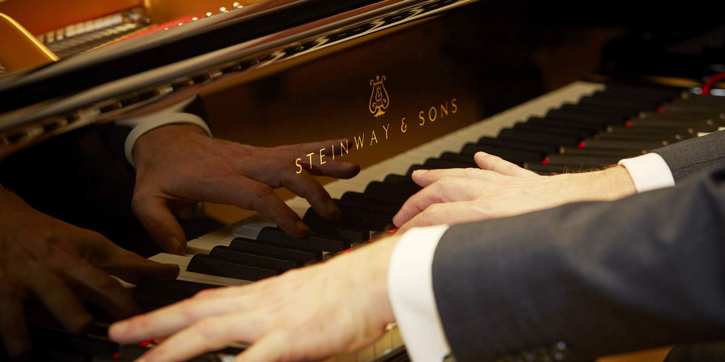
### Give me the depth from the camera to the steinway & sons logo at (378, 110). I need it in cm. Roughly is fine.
Approximately 89 centimeters.

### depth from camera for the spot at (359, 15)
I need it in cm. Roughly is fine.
Approximately 84 centimeters.

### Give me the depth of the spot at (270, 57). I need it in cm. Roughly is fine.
Approximately 79 centimeters.

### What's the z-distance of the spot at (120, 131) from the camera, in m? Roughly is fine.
Approximately 0.73 meters.

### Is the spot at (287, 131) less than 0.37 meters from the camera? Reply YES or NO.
NO.

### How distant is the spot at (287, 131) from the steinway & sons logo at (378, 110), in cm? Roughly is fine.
Approximately 11 centimeters.

